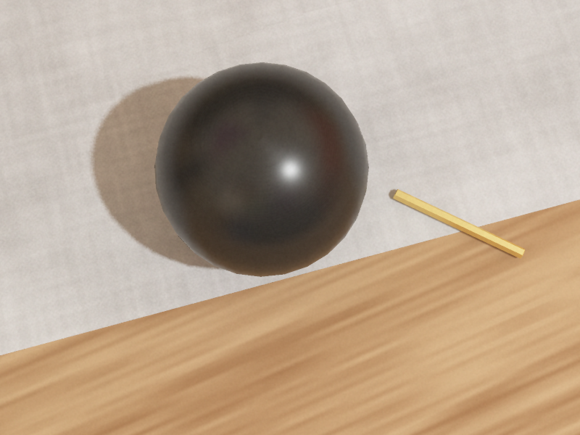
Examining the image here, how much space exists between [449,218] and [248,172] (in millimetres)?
90

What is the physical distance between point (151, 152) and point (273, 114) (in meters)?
0.081

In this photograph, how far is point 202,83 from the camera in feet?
0.845

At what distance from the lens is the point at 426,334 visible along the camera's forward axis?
0.292m

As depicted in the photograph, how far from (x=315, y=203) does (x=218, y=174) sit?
29 mm

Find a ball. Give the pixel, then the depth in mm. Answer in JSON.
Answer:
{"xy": [261, 169], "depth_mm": 238}

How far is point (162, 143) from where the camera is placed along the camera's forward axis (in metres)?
0.258

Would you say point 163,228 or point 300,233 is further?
point 163,228

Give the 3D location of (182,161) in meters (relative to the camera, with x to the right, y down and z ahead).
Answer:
(-0.031, -0.016, 0.246)

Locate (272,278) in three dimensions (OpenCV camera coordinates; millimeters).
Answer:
(-6, 21, 297)

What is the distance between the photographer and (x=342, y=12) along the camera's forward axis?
0.320m

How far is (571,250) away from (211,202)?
13.3cm

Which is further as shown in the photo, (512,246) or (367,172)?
(512,246)

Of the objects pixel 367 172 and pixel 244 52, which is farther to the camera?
pixel 244 52

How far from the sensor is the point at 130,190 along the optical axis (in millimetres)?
305

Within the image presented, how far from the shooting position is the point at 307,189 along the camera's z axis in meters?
0.242

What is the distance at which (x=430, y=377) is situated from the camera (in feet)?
0.946

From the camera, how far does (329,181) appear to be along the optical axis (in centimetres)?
24.5
